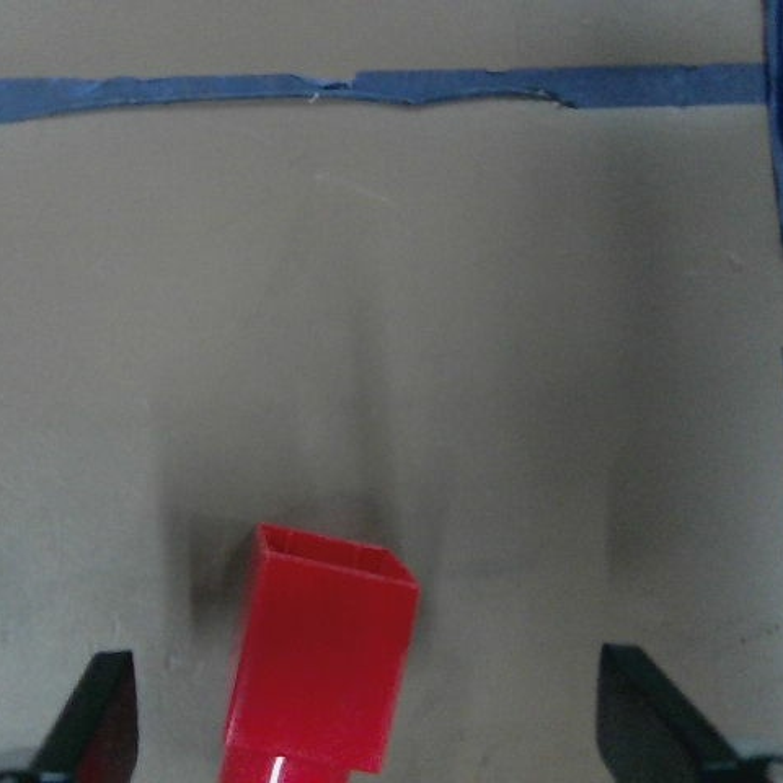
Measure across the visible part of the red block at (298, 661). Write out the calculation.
Real span: about 3.1 cm
Opposite edges: (241, 652), (401, 678)
Span in the image = sqrt((401 - 241)^2 + (678 - 652)^2) = 162 px
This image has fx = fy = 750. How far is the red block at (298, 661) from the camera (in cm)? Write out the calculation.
Depth = focal length * real span / span in the image = 750 * 3.1 / 162 = 14.4 cm
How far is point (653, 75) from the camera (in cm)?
18.2
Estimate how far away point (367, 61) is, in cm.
17.5
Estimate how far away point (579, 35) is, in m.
0.180
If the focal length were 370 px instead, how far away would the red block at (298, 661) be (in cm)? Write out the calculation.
Depth = focal length * real span / span in the image = 370 * 3.1 / 162 = 7.1 cm
